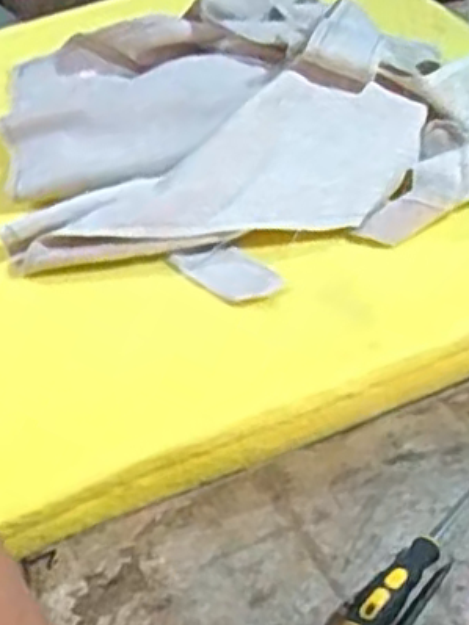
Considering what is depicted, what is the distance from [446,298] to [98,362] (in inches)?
11.92

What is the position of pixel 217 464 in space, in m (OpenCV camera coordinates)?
(-0.013, 0.117, 0.693)

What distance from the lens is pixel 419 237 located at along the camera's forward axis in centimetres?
80.0

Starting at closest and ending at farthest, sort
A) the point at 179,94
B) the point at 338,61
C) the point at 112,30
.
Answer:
the point at 338,61
the point at 179,94
the point at 112,30

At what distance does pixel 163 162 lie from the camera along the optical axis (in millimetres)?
883

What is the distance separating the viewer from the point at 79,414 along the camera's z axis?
0.79 meters

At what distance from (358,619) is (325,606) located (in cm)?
3.7

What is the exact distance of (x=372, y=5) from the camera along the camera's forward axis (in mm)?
1033

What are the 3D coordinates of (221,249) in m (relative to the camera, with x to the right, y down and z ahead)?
(-0.011, -0.054, 0.807)

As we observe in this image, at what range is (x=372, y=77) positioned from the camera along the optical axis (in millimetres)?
861

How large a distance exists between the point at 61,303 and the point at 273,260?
0.19 metres

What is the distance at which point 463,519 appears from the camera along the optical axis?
25.61 inches

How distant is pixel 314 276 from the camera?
0.78 metres

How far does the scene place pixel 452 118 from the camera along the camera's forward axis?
873mm

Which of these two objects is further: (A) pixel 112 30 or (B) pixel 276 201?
(A) pixel 112 30

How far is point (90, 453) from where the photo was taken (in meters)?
0.78

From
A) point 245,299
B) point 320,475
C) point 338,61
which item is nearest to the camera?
point 320,475

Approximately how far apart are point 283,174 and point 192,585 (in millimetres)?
385

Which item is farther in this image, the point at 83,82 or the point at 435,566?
the point at 83,82

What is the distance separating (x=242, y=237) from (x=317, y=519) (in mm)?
268

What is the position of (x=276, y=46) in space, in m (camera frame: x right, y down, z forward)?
(0.042, -0.258, 0.917)

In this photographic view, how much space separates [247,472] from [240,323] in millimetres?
135

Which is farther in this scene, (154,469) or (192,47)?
(192,47)
